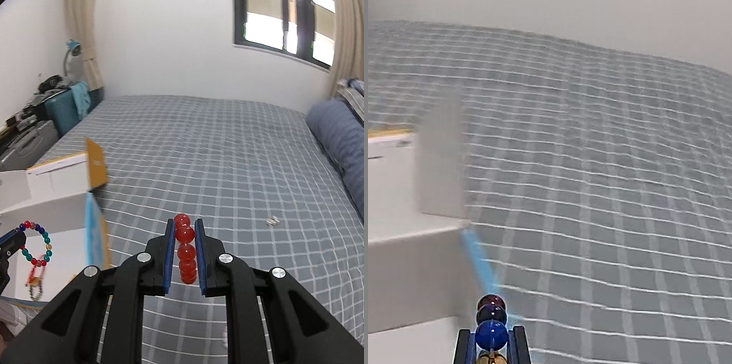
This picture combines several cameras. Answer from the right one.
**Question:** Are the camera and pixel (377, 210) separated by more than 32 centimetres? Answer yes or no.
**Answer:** yes

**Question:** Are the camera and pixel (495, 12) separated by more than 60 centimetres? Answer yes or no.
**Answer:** yes

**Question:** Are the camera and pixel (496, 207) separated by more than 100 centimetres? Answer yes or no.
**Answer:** no

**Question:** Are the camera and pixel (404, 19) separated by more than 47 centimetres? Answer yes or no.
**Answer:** yes

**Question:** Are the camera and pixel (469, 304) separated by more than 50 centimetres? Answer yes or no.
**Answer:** no

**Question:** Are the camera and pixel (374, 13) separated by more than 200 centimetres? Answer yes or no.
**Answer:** no

